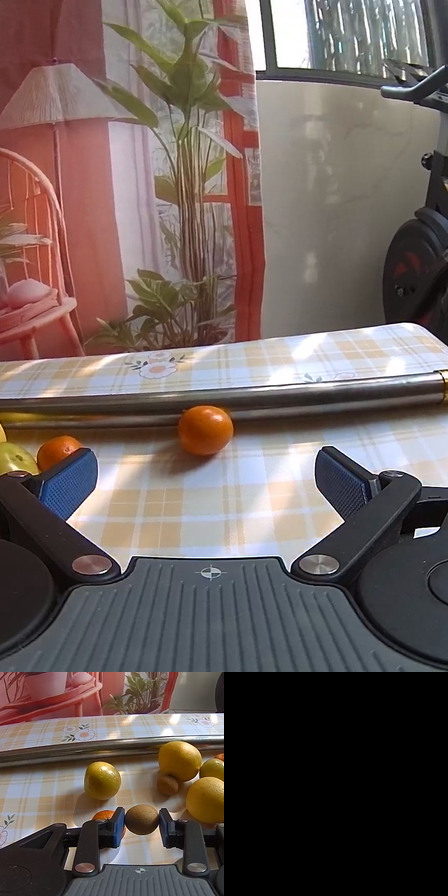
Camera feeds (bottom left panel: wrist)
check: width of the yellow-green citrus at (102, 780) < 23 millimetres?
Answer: nope
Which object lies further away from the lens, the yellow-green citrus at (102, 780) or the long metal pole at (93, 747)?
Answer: the long metal pole
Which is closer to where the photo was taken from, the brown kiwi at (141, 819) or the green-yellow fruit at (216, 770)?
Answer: the brown kiwi
